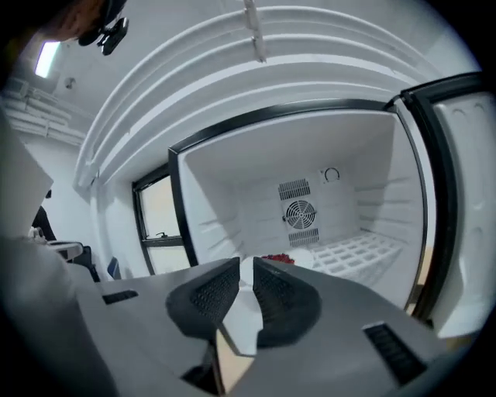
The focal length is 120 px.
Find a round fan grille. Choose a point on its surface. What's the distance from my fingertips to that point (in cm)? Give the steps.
Where the fingertips would meet: at (240, 256), depth ~ 10.7 cm
Round fan grille: at (300, 212), depth ~ 31.1 cm
Forward = object depth - fingertip depth = 31.1 - 10.7 = 20.4 cm
Right of the fingertips ~ 15.4 cm
Down from the fingertips ~ -2.0 cm
Distance = sqrt(forward**2 + right**2 + down**2) = sqrt(20.4**2 + 15.4**2 + (-2.0)**2) = 25.6 cm
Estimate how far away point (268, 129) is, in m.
0.138
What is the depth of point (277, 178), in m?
0.328
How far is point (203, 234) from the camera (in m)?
0.168
